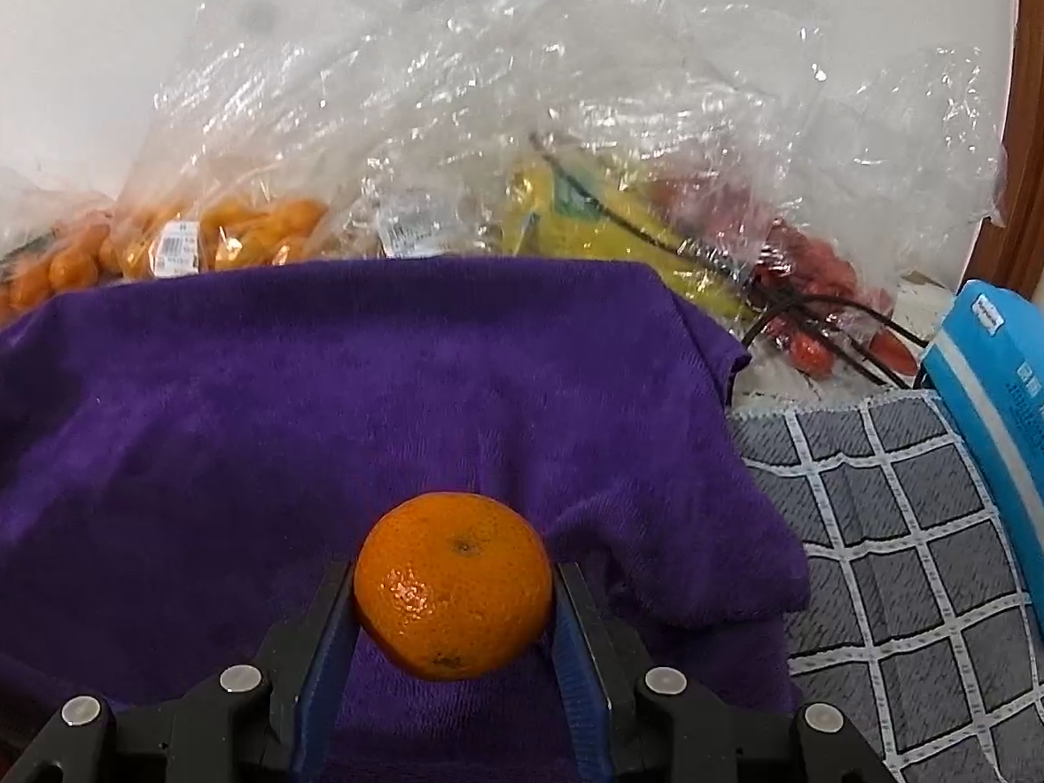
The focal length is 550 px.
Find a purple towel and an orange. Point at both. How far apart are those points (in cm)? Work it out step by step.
Purple towel: at (183, 445), depth ≈ 20.8 cm
Orange: at (449, 572), depth ≈ 10.1 cm
Offset in the image plane ≈ 11.4 cm
Depth offset = 20.8 − 10.1 = 10.7 cm
Total distance = √(offset in the image plane² + depth offset²) = √(11.4² + 10.7²) = 15.6 cm
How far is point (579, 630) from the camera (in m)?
0.090
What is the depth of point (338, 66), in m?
0.264
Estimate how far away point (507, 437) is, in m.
0.200
